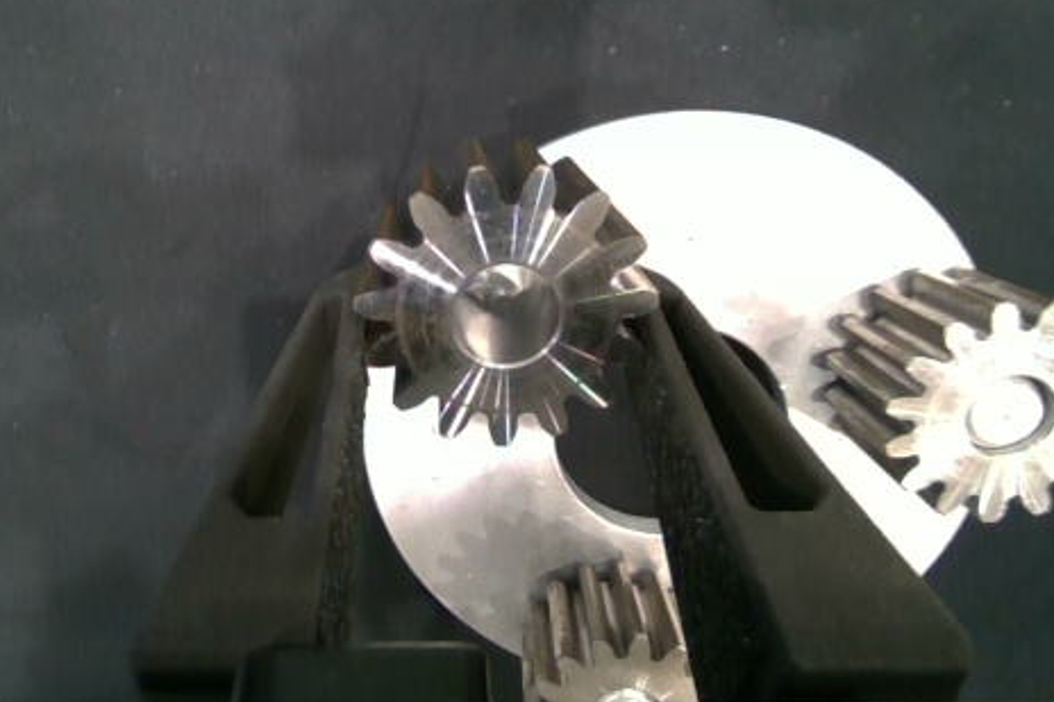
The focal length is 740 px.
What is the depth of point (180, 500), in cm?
18.6
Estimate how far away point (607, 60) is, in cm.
14.8
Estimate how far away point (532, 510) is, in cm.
17.1
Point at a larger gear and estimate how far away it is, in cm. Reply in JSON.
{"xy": [498, 330], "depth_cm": 10.4}
